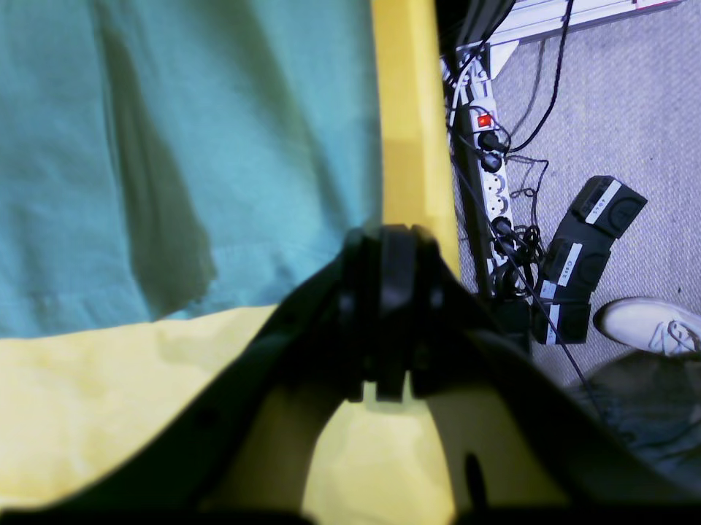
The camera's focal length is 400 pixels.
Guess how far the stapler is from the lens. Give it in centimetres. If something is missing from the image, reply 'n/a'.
n/a

Point to the power strip. If something is missing from the image, reply 'n/a'.
(493,185)

Check if the white shoe is closer to camera than the surface at (320,22). If something is missing from the image, reply 'n/a'.
nope

distance from camera to the surface at (394,160) in centimetres?
14.4cm

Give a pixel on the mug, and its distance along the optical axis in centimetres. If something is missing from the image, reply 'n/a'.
n/a

